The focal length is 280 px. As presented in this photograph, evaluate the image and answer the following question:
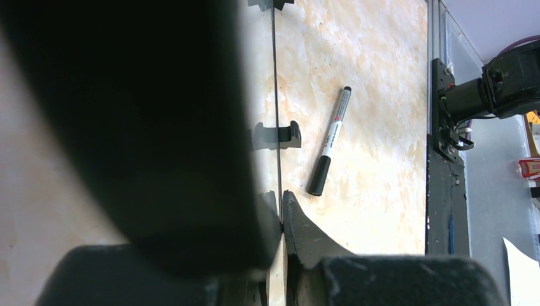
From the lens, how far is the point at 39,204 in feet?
0.461

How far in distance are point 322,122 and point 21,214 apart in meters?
0.242

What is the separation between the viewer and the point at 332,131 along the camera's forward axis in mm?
284

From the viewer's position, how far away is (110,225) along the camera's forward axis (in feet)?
0.512

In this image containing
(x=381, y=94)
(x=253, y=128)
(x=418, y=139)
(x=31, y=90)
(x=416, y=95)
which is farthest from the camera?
(x=416, y=95)

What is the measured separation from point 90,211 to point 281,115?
0.166 meters

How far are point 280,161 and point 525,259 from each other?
64.0 cm

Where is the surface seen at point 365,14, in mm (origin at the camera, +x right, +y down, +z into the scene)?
(132, -200, 396)

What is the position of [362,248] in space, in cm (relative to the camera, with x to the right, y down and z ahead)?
(9.0, 9.8, 28.3)

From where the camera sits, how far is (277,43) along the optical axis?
0.898ft

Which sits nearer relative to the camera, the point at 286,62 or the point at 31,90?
the point at 31,90

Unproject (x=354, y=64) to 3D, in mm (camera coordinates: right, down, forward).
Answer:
(102, -112, 349)

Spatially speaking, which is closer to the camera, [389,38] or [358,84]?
[358,84]

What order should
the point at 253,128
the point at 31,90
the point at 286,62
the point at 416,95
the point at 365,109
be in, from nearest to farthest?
1. the point at 31,90
2. the point at 253,128
3. the point at 286,62
4. the point at 365,109
5. the point at 416,95

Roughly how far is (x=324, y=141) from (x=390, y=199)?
0.123 metres

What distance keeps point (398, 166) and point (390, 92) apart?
0.109 meters

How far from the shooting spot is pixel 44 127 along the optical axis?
14.8 cm

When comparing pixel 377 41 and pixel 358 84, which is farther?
pixel 377 41

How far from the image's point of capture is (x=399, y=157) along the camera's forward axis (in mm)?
366

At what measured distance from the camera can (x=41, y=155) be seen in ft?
0.476

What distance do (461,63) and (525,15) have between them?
184mm

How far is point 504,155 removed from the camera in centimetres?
64.7

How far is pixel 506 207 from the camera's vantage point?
57.5cm
